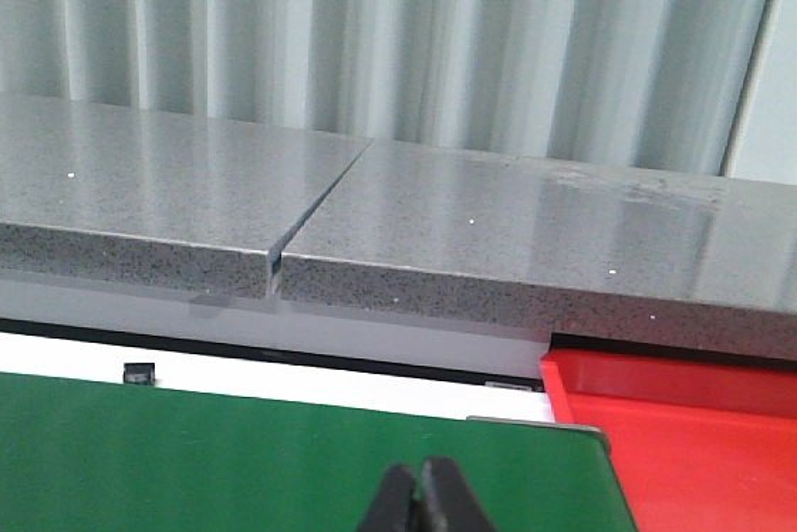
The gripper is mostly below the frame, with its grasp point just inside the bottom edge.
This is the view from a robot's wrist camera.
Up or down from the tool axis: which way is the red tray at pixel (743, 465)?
Down.
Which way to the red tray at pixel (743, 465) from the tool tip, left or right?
Right.
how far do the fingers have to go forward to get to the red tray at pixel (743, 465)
0.330 m.
